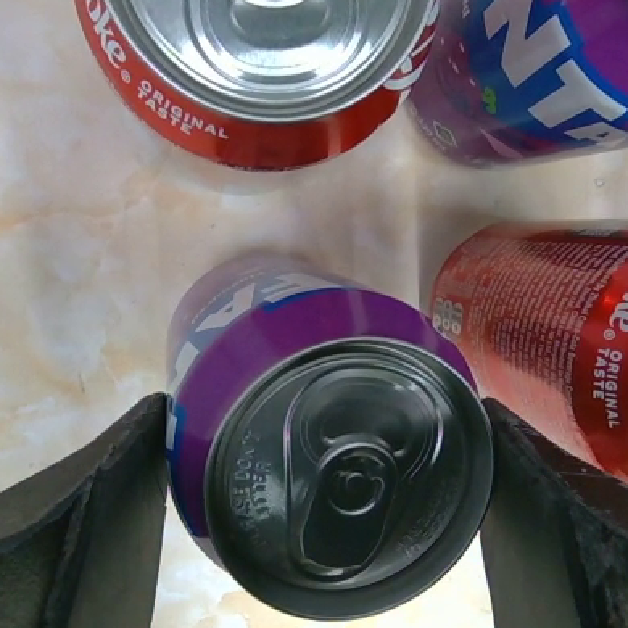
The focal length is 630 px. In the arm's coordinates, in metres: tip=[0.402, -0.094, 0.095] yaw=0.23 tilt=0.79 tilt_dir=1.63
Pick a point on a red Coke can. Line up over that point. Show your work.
Red Coke can: at (260, 29)
Going straight down, the gripper lands at: (327, 415)
Offset right in the image ~ -0.017 m
Offset up in the image ~ 0.072 m
Image right, in the arm's axes = (cos(yaw), sin(yaw)) = (cos(0.23), sin(0.23)) = (0.974, 0.228)
Image up, in the arm's axes = (-sin(yaw), cos(yaw)) = (-0.228, 0.974)
Move = offset right * image right + offset up * image up = -0.017 * (0.974, 0.228) + 0.072 * (-0.228, 0.974) = (-0.033, 0.066) m
New position = tip + move = (0.402, -0.094) + (-0.033, 0.066) = (0.369, -0.028) m
Length of the move = sqrt((-0.033)**2 + 0.066**2) = 0.074 m
Lined up to begin with (within 0.02 m)? 0.074 >= 0.02, so no
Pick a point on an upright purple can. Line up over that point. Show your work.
Upright purple can: at (340, 462)
Going straight down, the gripper lands at: (327, 415)
Offset right in the image ~ -0.004 m
Offset up in the image ~ 0.001 m
Image right, in the arm's axes = (cos(yaw), sin(yaw)) = (cos(0.23), sin(0.23)) = (0.974, 0.228)
Image up, in the arm's axes = (-sin(yaw), cos(yaw)) = (-0.228, 0.974)
Move = offset right * image right + offset up * image up = -0.004 * (0.974, 0.228) + 0.001 * (-0.228, 0.974) = (-0.004, 0.000) m
New position = tip + move = (0.402, -0.094) + (-0.004, 0.000) = (0.398, -0.094) m
Length of the move = sqrt((-0.004)**2 + 0.000**2) = 0.004 m
Lined up to begin with (within 0.02 m)? 0.004 < 0.02, so yes
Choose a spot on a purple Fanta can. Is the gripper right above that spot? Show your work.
Purple Fanta can: at (606, 44)
Going straight down, the gripper lands at: (327, 415)
Offset right in the image ~ 0.048 m
Offset up in the image ~ 0.076 m
Image right, in the arm's axes = (cos(yaw), sin(yaw)) = (cos(0.23), sin(0.23)) = (0.974, 0.228)
Image up, in the arm's axes = (-sin(yaw), cos(yaw)) = (-0.228, 0.974)
Move = offset right * image right + offset up * image up = 0.048 * (0.974, 0.228) + 0.076 * (-0.228, 0.974) = (0.029, 0.085) m
New position = tip + move = (0.402, -0.094) + (0.029, 0.085) = (0.431, -0.009) m
Length of the move = sqrt(0.029**2 + 0.085**2) = 0.090 m
Lined up (within 0.02 m)? 0.090 >= 0.02, so no
